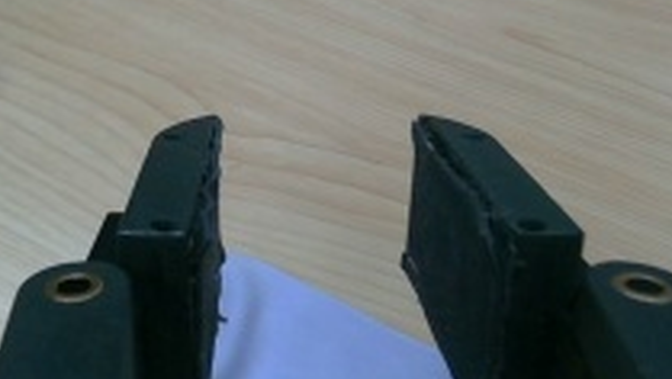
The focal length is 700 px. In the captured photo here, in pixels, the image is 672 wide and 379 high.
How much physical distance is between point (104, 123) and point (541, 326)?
212mm

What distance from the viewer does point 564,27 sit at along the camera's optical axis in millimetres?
299

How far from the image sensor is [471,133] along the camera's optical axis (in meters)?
0.093

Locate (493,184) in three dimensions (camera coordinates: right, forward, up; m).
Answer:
(0.017, 0.081, 0.001)

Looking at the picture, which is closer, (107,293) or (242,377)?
(107,293)

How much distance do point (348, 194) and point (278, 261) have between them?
0.116ft

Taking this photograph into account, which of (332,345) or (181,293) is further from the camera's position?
(332,345)

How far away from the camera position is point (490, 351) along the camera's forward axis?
0.077 meters

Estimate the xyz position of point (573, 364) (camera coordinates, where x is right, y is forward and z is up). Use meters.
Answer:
(0.023, 0.074, -0.017)

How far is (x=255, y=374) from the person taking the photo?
0.192m

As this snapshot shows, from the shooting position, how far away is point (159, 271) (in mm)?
71

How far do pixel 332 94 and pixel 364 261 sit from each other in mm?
76

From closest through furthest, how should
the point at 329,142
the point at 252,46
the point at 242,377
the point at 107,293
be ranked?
the point at 107,293 → the point at 242,377 → the point at 329,142 → the point at 252,46

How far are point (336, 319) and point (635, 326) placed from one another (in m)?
0.144

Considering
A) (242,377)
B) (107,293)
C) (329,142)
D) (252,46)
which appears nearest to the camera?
(107,293)

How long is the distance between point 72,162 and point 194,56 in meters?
0.070

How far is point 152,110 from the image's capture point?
25.9 cm

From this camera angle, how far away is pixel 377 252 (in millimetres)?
224

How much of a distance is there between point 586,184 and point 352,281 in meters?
0.088

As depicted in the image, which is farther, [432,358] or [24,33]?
[24,33]

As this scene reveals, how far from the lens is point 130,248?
70 millimetres

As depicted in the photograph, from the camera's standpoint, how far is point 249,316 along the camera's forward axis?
0.661 feet

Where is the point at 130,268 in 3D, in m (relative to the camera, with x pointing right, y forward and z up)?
(-0.021, 0.070, -0.008)
